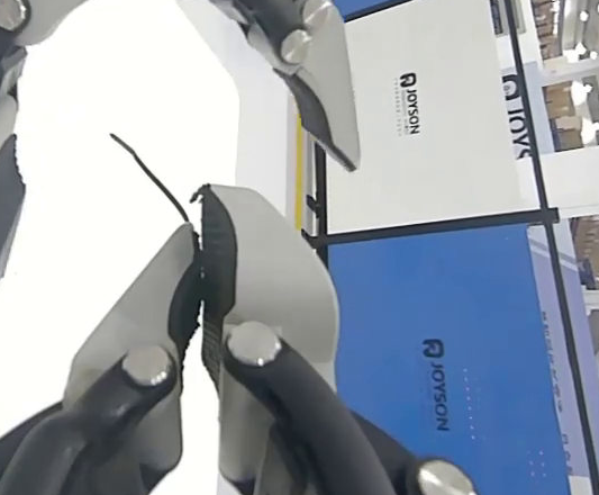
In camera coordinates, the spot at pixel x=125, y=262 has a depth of four hundred thirteen millimetres.
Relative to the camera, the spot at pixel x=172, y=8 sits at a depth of five hundred twenty-six millimetres.
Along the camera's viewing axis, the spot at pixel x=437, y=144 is two thousand six hundred sixteen millimetres out.
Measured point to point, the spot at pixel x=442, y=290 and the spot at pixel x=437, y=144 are seven hundred twenty-two millimetres apart.
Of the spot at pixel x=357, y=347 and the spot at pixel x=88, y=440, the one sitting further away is the spot at pixel x=357, y=347.
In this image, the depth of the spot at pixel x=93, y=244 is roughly three hundred seventy-eight millimetres.
